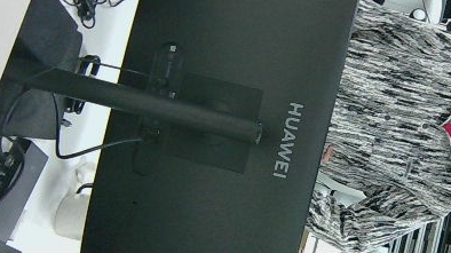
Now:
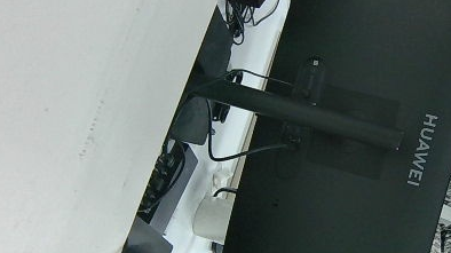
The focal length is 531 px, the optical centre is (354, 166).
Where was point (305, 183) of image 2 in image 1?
[166, 178]
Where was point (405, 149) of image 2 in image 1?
[269, 140]
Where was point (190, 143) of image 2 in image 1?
[35, 139]
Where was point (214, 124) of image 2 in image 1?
[68, 115]
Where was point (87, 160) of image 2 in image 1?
out of view
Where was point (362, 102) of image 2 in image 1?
[223, 90]
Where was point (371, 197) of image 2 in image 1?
[236, 191]
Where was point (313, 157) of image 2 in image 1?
[173, 150]
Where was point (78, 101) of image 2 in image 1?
out of view
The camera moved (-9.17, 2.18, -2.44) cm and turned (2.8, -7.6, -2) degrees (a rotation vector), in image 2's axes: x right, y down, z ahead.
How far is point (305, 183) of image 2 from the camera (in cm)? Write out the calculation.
Match in image 1: (166, 178)
Lens distortion: small
Without the rotation = (166, 178) rotated by (-2.8, 7.6, 2) degrees = (241, 198)
Parallax in x = 241 - 305 = -64 px
Pixels from centre = 241 - 354 = -113 px
Depth = (focal length * move right - pixels from centre * move ahead) / parallax = (531 * (-9.17) - (-113) * (-2.44)) / (-64) = (-4869.27 - 275.72) / (-64) = -5144.99 / (-64) = 80.4 cm
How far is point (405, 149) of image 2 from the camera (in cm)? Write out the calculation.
Match in image 1: (269, 140)
Lens distortion: small
Without the rotation = (269, 140) rotated by (-2.8, 7.6, 2) degrees = (341, 164)
Parallax in x = 341 - 405 = -64 px
Pixels from centre = 341 - 354 = -13 px
Depth = (focal length * move right - pixels from centre * move ahead) / parallax = (531 * (-9.17) - (-13) * (-2.44)) / (-64) = (-4869.27 - 31.72) / (-64) = -4900.99 / (-64) = 76.6 cm
